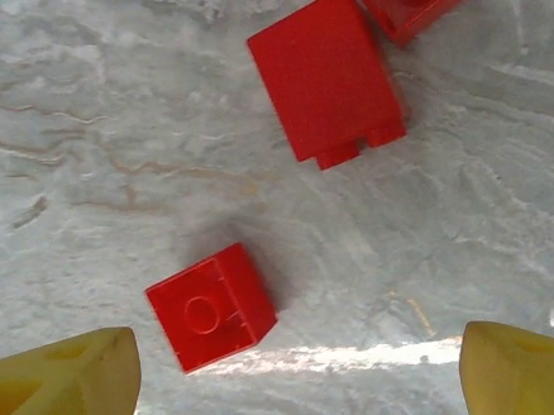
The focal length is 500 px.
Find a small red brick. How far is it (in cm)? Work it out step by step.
Position in the image: (211, 308)
Opposite edges: (164, 333), (264, 284)
Size in the image = √((264 - 164)² + (333 - 284)²) = 111 px
Physical size ≈ 3.7 cm
Distance = focal length × physical size / size in the image = 500 × 3.7 / 111 = 16.7 cm
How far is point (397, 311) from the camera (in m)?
0.165
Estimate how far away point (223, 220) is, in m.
0.182
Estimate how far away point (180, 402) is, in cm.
19.5
